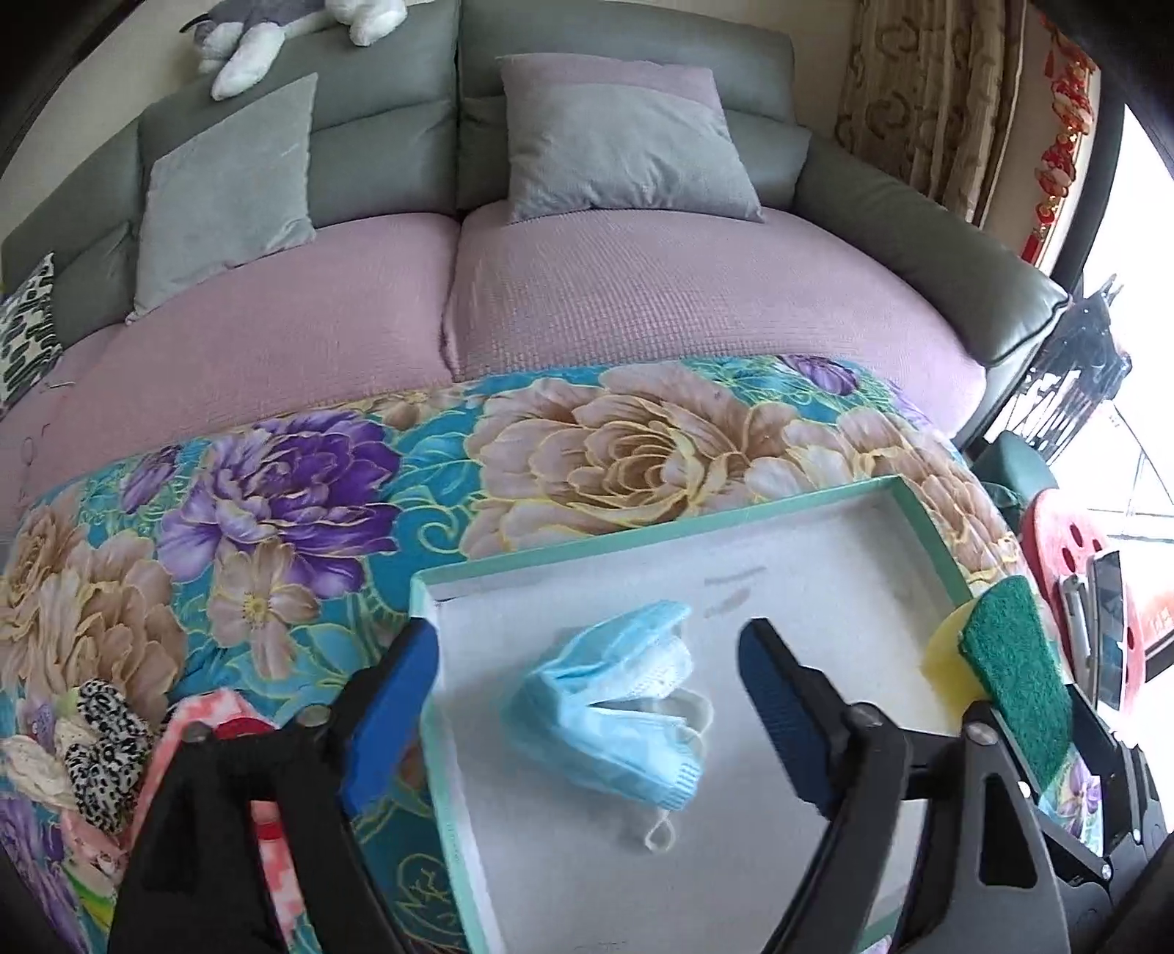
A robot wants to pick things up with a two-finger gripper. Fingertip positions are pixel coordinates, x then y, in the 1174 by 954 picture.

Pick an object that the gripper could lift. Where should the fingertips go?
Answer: [[510, 650], [699, 716]]

